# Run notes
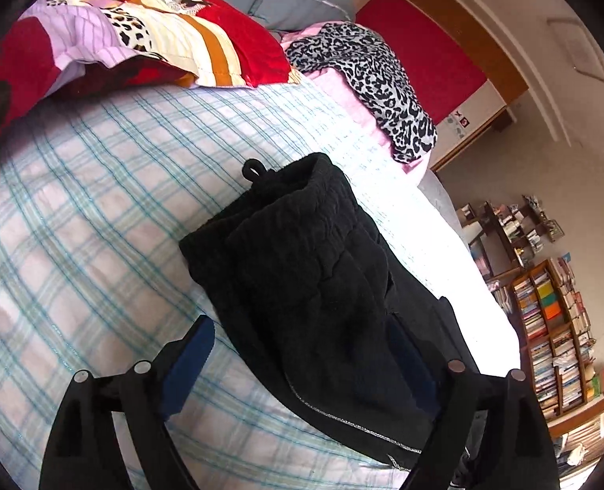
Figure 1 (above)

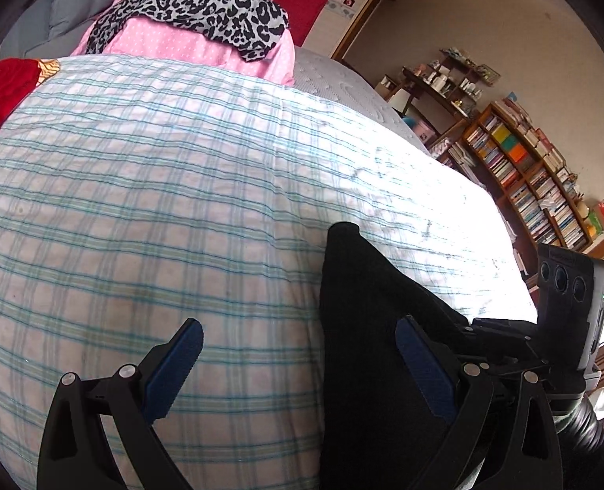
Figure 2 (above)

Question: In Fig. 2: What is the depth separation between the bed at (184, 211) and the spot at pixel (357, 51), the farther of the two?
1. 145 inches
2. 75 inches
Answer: 1

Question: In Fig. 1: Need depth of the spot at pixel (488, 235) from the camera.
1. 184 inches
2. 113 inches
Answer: 2

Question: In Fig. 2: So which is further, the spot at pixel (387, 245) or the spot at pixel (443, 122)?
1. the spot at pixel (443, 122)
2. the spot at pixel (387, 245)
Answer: 1

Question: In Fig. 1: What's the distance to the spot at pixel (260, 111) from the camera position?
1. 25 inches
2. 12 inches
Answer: 2

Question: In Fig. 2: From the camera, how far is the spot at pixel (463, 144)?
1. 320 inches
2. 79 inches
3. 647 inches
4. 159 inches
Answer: 2

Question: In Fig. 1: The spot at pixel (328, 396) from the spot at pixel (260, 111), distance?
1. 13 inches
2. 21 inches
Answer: 1

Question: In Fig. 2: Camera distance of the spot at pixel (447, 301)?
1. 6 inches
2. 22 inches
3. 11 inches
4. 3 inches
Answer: 3

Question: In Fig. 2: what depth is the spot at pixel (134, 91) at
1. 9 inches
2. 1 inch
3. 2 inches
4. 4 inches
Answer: 1

